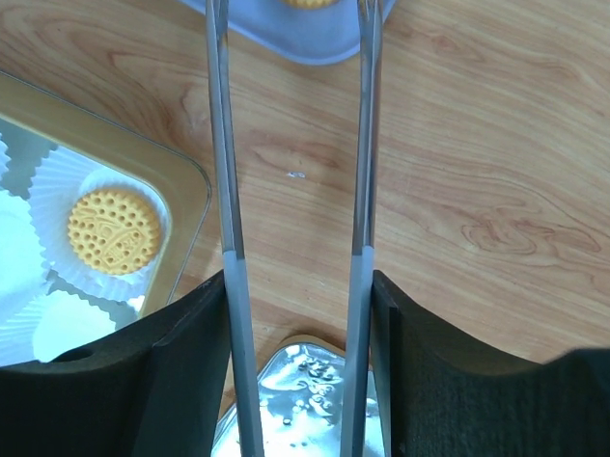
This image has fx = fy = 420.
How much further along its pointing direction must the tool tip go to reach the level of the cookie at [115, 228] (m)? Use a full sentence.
Projected onto the approach axis, the distance from the fingertips to the cookie at [115, 228] comes to 0.058 metres.
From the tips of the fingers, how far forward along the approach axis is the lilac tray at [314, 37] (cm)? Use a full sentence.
Depth-wise, along the approach, the lilac tray at [314, 37] lies in front of the fingers by 11.8 centimetres.
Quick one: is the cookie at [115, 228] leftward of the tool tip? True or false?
true
